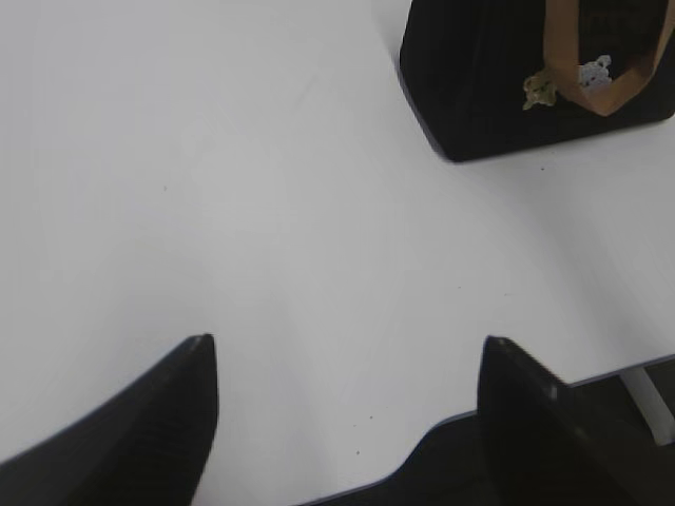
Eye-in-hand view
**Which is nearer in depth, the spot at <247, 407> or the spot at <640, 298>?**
The spot at <247, 407>.

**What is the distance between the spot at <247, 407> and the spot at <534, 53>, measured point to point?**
0.299 m.

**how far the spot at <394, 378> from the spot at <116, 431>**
0.259 m.

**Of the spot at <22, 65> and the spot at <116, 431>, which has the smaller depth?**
The spot at <116, 431>.

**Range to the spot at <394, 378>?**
0.322 m.

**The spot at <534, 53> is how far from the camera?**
0.358 m.

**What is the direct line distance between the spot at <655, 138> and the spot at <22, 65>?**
0.576 m.

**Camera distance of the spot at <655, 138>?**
0.471 m.

